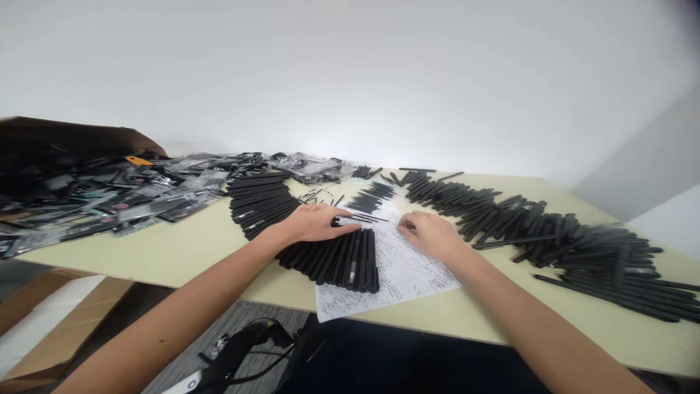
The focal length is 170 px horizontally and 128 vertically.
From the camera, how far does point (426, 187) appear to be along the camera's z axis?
0.515 m

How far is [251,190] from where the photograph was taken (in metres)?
0.478

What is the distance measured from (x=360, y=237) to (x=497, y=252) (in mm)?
252

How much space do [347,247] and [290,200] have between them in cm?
23.2

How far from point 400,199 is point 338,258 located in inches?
10.85

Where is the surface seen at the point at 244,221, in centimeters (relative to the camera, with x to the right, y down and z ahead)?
(-23.7, 7.5, 36.4)

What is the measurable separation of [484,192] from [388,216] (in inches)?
12.25

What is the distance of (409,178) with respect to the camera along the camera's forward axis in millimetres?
584

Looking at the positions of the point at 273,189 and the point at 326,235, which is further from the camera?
the point at 273,189

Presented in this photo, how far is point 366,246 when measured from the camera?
0.304 m

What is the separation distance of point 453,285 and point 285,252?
27.5cm

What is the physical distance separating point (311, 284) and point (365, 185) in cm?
37.5

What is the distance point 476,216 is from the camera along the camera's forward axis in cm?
39.1

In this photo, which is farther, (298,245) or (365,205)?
(365,205)

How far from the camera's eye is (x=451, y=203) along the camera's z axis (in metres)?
0.439

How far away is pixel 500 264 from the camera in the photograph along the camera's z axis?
29.2cm

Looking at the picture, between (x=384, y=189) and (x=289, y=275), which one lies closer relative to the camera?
(x=289, y=275)

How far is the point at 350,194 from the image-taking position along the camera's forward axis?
49.4 centimetres

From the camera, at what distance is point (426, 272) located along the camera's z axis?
277 millimetres

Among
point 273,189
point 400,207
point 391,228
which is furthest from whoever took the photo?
point 273,189

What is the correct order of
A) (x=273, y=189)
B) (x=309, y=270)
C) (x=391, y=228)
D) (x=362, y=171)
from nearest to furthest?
(x=309, y=270)
(x=391, y=228)
(x=273, y=189)
(x=362, y=171)

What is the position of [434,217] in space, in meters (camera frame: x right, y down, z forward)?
(0.136, 0.051, 0.300)

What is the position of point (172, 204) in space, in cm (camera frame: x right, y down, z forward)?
(-45.5, 3.0, 42.4)
